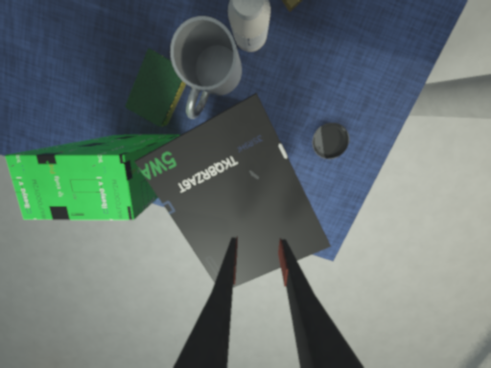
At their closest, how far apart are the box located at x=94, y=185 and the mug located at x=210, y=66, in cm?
4
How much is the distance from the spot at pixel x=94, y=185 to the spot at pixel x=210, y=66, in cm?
23
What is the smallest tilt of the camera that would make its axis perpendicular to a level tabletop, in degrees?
17
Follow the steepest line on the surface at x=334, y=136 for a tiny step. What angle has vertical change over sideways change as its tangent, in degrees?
0
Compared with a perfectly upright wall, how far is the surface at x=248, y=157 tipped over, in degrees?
90
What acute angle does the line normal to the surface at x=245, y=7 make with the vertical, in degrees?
0
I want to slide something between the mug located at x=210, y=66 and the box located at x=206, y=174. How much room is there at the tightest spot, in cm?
2
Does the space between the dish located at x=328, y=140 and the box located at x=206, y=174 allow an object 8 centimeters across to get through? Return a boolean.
False
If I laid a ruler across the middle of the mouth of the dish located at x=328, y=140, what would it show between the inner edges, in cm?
5
